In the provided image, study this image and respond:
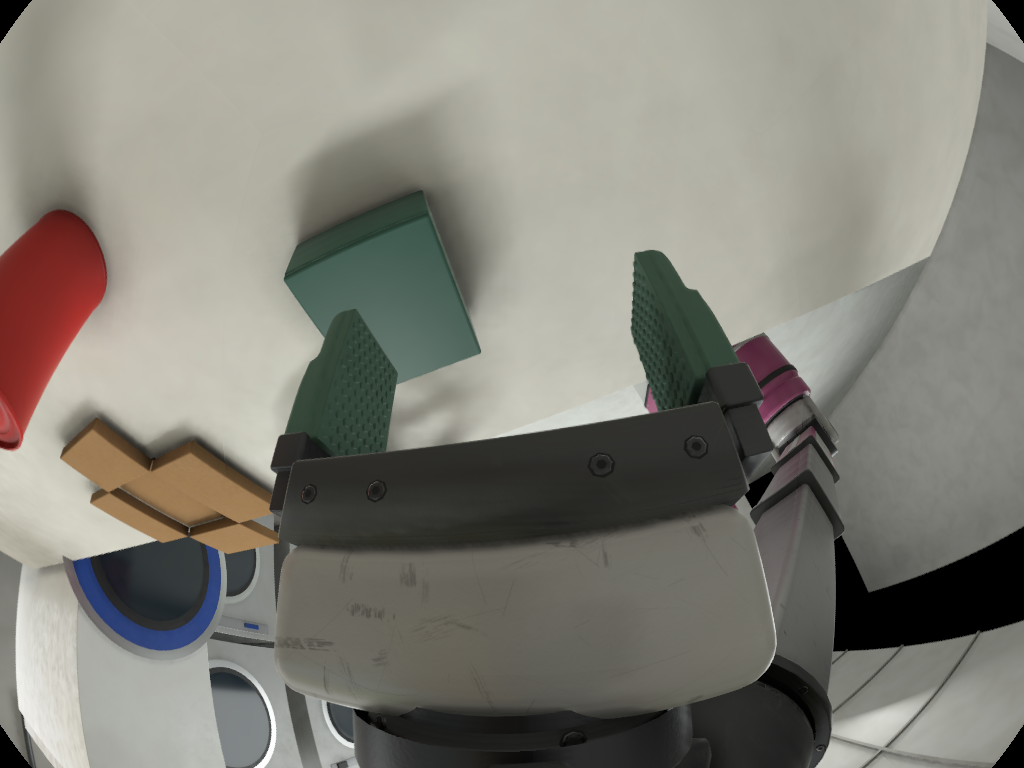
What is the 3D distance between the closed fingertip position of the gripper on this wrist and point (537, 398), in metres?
0.23

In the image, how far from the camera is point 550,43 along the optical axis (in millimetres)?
132

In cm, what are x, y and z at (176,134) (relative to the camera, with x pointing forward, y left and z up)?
(10.1, 17.1, 12.7)

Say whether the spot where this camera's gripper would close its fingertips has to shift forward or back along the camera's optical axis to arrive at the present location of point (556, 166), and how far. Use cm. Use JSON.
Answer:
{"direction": "forward", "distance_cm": 6.0}

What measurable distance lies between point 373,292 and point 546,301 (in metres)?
0.13

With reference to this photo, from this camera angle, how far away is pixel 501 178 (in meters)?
0.19

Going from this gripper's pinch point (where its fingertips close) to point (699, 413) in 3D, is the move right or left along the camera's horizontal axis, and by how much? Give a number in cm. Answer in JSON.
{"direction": "right", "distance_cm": 4.0}

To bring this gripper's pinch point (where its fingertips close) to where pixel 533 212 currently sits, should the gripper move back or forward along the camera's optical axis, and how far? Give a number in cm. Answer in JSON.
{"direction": "forward", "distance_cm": 8.0}

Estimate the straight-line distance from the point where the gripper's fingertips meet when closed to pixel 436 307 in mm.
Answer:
78

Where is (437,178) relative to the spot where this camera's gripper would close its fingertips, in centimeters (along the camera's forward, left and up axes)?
(4.8, 3.6, 8.8)

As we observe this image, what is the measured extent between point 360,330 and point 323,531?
0.08 m

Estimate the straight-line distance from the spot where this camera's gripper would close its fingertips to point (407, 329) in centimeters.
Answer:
9.0

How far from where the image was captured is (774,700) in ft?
0.21

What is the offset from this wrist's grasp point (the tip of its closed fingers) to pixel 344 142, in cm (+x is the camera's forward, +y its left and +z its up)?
(1.7, 8.0, 9.8)

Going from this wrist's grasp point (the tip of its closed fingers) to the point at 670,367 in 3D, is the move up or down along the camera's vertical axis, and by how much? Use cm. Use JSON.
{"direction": "down", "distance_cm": 1.9}

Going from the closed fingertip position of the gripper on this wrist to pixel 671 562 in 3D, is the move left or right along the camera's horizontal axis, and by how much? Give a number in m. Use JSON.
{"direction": "right", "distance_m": 0.029}

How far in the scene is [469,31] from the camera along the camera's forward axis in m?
0.12

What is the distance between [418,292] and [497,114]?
0.345 feet

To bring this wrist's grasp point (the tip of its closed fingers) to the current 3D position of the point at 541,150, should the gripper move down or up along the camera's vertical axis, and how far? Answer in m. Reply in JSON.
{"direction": "up", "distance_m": 0.108}

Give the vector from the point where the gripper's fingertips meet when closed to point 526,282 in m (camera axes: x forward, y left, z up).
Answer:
(0.119, -0.014, 0.046)
